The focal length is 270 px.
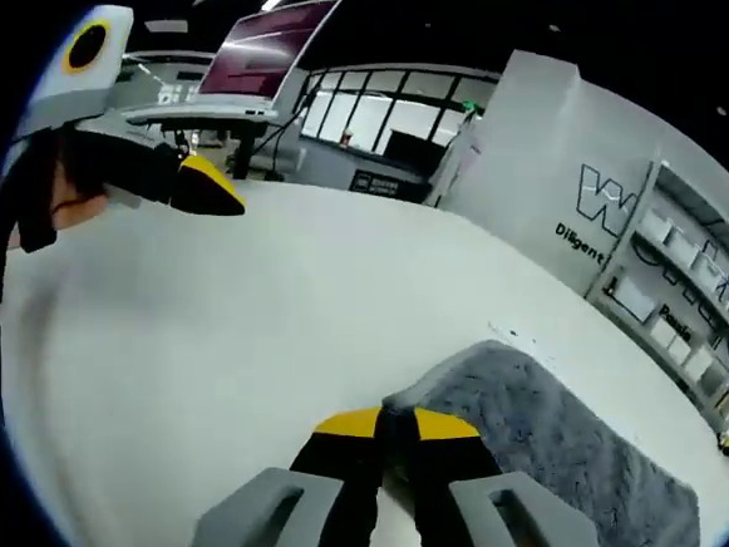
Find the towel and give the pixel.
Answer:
(564, 446)

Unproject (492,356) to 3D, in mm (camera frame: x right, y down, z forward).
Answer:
(98, 64, 180)

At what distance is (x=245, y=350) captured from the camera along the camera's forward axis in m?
0.147

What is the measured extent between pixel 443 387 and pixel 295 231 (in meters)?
0.251

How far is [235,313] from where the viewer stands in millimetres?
171

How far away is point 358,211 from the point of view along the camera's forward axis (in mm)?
489

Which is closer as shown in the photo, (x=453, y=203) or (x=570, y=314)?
(x=570, y=314)

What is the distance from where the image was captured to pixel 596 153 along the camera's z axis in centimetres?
147.7

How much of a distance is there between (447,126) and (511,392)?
12.112 feet

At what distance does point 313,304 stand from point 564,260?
245.6cm

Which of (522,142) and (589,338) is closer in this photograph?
(589,338)

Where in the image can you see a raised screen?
(269,50)

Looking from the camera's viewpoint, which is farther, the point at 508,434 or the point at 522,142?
the point at 522,142

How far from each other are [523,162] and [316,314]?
251.8cm

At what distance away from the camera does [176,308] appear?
0.151 m

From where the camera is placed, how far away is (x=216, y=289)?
183mm

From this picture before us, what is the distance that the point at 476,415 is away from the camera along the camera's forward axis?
0.129 meters

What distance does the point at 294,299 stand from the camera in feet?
0.679

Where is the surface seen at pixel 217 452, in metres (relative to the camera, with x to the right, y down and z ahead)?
(-0.070, 0.079, 0.087)
